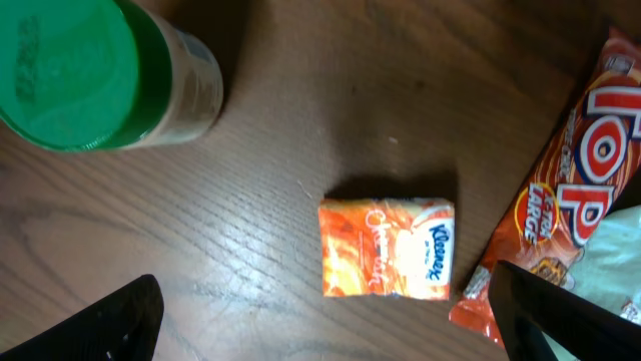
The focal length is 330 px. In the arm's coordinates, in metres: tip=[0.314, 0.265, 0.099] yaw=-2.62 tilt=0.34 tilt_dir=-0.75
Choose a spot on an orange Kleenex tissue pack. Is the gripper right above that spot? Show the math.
Orange Kleenex tissue pack: pixel (388, 236)
Spot straight below the gripper: (332, 229)
Offset right in the picture ≈ 0.029 m
Offset up in the picture ≈ -0.003 m
Picture right, in the arm's axes = (cos(yaw), sin(yaw)) = (cos(-2.62), sin(-2.62)) = (-0.867, -0.498)
Picture up, in the arm's axes = (-sin(yaw), cos(yaw)) = (0.498, -0.867)
Move = offset right · picture right + offset up · picture up = 0.029 · (-0.867, -0.498) + (-0.003) · (0.498, -0.867) = (-0.027, -0.012) m
Goal = tip + move = (0.314, 0.265) + (-0.027, -0.012) = (0.287, 0.253) m
Distance to move = √((-0.027)² + (-0.012)²) = 0.030 m
Lined up (within 0.02 m)? 0.030 ≥ 0.02, so no
